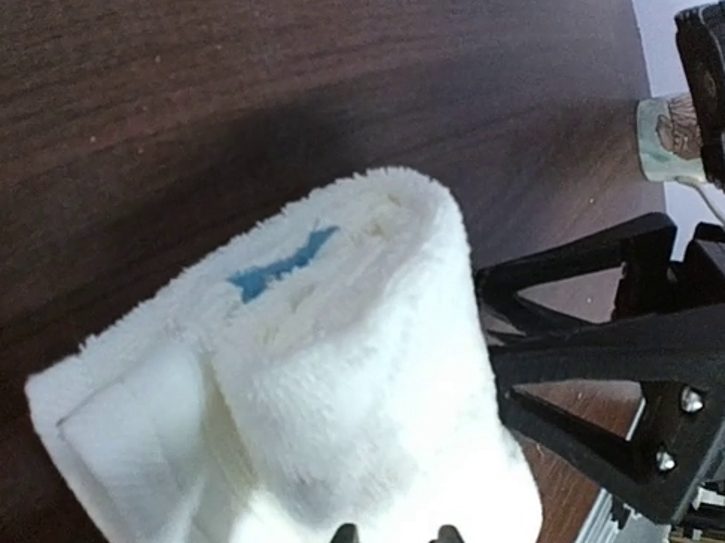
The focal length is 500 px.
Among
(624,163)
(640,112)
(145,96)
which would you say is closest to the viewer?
(145,96)

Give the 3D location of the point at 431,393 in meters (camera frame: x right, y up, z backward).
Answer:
(0.014, -0.025, -0.100)

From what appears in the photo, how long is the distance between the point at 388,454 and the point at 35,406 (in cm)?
6.9

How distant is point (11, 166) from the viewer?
78 mm

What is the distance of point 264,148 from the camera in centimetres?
11.9

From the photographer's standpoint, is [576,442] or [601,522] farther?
[601,522]

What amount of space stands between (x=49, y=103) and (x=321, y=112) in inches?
2.79

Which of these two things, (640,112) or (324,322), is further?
(640,112)

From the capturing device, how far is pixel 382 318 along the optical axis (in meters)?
0.088

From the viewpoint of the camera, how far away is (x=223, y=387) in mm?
83

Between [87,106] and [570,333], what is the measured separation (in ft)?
0.410

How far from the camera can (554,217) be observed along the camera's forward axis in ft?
0.786

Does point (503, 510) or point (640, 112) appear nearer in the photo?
point (503, 510)

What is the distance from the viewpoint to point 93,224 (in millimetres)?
90

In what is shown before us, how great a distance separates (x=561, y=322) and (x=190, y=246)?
0.139 meters

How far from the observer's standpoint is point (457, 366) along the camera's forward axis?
0.341 feet

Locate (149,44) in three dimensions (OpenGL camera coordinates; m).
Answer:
(-0.047, 0.049, -0.096)

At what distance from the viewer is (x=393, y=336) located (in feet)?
0.294

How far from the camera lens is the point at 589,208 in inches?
10.94

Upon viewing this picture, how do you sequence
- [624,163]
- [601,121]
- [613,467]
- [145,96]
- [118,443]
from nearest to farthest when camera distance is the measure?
[118,443]
[145,96]
[613,467]
[601,121]
[624,163]

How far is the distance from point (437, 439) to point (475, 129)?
0.125 metres

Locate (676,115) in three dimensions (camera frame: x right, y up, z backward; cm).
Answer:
(25.2, 12.9, -33.8)

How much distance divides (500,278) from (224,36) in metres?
0.123
